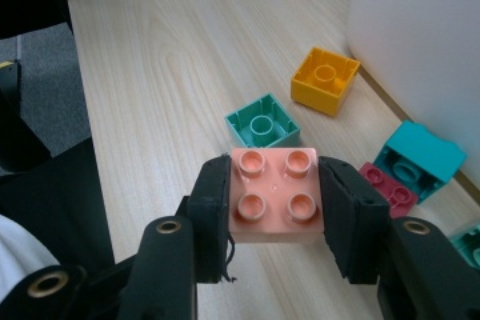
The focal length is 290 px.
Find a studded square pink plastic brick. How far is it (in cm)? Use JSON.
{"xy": [274, 196], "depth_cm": 9.9}
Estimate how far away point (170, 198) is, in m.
0.173
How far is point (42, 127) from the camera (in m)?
1.020
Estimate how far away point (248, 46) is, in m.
0.225
